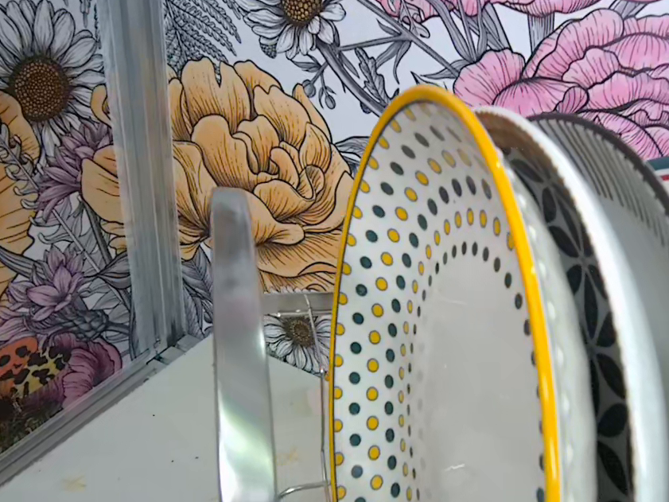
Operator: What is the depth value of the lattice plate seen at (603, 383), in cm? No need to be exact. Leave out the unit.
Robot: 10
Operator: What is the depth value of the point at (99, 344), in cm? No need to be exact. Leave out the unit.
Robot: 76
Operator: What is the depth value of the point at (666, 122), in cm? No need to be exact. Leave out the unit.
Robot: 42
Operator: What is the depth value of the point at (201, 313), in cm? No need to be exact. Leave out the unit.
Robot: 80
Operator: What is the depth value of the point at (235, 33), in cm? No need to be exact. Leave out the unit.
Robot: 61
